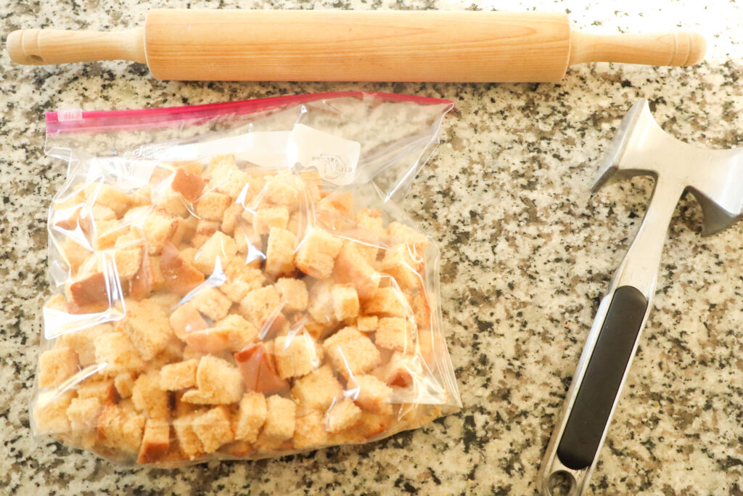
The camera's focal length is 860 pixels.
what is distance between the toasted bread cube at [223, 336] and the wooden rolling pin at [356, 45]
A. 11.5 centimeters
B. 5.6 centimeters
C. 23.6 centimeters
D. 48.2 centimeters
C. 23.6 centimeters
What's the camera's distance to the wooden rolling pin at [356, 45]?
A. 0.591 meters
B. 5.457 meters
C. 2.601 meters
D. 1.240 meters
A. 0.591 meters
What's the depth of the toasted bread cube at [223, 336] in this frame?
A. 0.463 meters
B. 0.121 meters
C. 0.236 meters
A. 0.463 meters
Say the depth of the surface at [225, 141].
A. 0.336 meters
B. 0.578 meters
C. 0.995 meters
B. 0.578 meters
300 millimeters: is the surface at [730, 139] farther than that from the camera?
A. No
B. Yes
B. Yes
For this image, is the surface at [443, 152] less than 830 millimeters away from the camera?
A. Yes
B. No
A. Yes
